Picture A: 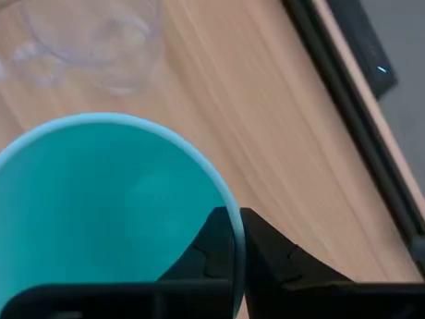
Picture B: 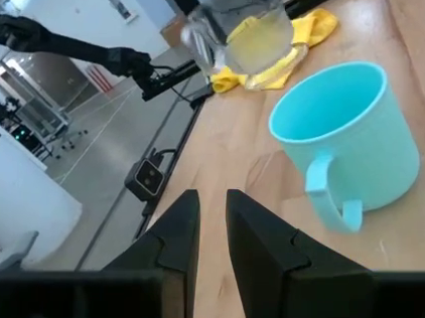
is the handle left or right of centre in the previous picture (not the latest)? Left
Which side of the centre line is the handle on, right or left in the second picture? Right
